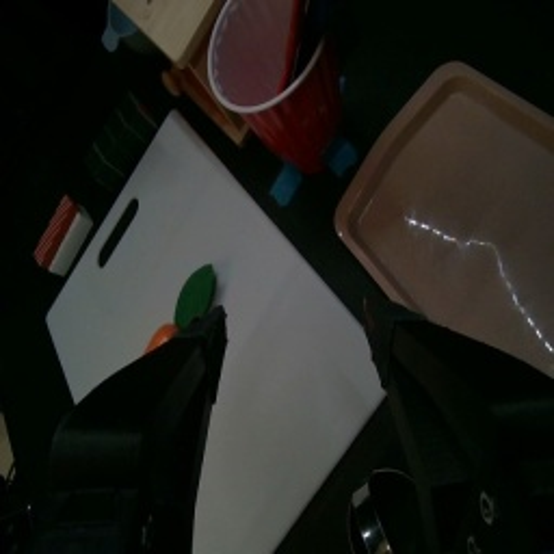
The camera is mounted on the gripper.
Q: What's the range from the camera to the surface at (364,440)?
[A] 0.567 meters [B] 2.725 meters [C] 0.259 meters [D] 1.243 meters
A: C
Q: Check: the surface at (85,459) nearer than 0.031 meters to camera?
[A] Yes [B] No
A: B
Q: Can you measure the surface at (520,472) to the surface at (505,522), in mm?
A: 8 millimeters.
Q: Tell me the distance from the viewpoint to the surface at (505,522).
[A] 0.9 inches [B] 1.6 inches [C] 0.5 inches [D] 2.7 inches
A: D
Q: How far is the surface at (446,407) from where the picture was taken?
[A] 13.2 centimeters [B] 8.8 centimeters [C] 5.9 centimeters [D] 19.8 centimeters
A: B
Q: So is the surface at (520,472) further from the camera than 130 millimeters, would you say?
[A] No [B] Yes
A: A
